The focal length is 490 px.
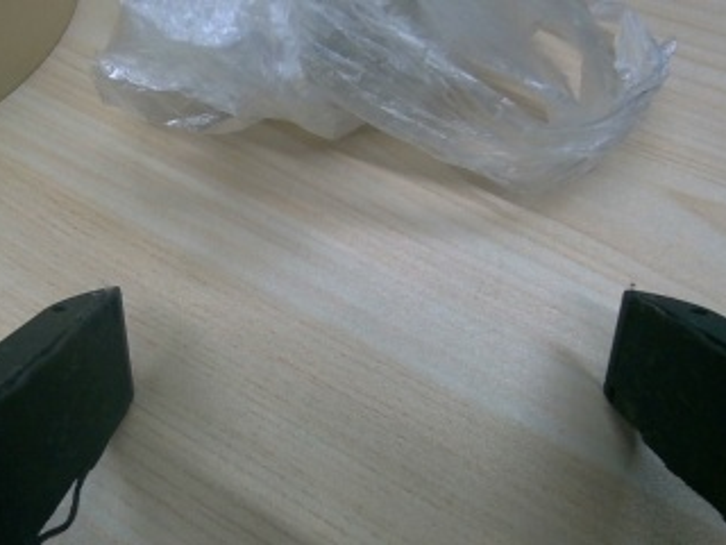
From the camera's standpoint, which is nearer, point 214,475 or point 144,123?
point 214,475

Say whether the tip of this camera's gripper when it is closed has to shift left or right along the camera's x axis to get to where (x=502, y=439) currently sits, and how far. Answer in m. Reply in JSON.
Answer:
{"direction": "right", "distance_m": 0.027}

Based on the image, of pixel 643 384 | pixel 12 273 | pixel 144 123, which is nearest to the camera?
pixel 643 384

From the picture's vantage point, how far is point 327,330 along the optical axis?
10.3 cm

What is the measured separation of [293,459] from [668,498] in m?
0.069

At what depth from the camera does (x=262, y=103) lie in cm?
9.6

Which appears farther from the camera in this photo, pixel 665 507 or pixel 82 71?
pixel 82 71

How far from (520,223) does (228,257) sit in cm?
6.8

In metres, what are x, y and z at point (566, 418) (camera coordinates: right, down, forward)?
(0.039, 0.028, 0.099)

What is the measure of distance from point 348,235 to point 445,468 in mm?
53

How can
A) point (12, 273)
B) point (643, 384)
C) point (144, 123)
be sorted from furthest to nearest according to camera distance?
point (144, 123), point (12, 273), point (643, 384)

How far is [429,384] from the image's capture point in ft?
0.328

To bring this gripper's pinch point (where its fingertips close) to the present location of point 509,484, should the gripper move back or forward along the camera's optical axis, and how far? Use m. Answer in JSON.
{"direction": "back", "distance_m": 0.020}

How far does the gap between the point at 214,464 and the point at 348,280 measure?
4.6 centimetres

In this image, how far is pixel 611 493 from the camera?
3.69 inches

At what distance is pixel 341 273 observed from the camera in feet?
0.359

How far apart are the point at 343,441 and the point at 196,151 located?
0.260ft

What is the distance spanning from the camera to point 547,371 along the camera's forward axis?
0.103 metres

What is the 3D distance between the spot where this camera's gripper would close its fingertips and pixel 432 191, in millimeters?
32

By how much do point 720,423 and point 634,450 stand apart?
0.033 meters

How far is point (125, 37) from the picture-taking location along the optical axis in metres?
0.088

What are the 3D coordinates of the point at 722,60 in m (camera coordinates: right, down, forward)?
(0.102, -0.060, 0.148)

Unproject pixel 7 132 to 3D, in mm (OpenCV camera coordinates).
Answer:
(-93, -37, 121)

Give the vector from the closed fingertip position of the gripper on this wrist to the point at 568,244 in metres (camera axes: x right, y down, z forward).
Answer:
(0.048, -0.013, 0.005)

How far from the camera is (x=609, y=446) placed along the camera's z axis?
0.098 metres

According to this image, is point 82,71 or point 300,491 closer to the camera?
point 300,491

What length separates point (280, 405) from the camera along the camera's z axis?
0.096 meters
